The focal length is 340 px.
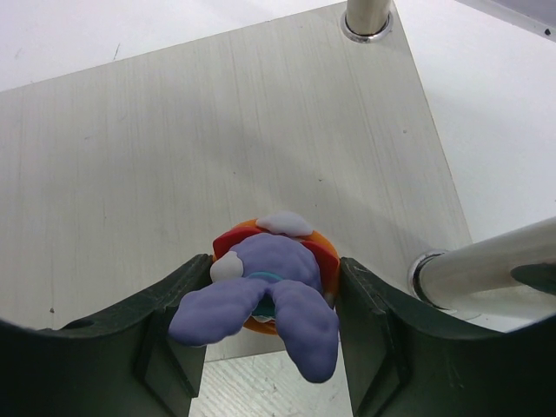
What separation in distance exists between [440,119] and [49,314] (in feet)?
0.955

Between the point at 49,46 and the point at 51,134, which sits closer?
the point at 51,134

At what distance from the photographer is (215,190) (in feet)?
0.653

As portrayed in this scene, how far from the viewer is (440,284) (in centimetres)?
14.2

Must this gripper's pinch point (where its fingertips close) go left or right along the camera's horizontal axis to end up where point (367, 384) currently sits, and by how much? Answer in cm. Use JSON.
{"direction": "right", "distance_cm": 2.8}

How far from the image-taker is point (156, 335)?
0.078 meters

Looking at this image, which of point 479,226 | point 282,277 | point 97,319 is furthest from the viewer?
point 479,226

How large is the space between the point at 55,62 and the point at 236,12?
18.0cm

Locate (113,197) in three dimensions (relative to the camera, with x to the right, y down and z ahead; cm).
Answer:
(-9.9, -0.6, 20.7)

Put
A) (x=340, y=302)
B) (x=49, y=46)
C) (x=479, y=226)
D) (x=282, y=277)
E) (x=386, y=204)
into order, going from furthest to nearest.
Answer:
(x=49, y=46), (x=479, y=226), (x=386, y=204), (x=340, y=302), (x=282, y=277)

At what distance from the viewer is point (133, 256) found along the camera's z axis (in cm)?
19.6

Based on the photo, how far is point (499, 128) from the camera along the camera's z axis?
25.0cm

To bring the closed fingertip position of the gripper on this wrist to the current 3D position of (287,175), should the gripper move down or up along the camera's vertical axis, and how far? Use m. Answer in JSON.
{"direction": "up", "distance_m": 0.037}

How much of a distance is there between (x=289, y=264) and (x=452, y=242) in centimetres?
10.6

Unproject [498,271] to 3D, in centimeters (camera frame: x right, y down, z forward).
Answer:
(6.4, 1.9, 9.8)

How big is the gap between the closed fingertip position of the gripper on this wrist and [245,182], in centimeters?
6.1

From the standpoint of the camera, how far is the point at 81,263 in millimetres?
199

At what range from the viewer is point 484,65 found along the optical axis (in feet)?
0.863

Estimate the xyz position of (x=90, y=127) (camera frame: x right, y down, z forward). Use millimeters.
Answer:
(-121, -52, 222)

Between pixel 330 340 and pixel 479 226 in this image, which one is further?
pixel 479 226

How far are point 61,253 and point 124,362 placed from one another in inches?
6.82

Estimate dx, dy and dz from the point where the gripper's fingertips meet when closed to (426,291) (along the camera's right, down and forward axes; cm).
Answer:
(7.3, 2.1, 1.1)

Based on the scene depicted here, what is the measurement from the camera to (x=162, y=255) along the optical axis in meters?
0.194

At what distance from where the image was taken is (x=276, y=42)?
0.711ft

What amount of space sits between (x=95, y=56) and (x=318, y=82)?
0.234 meters

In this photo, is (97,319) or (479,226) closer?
(97,319)

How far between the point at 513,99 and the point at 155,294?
0.285 metres
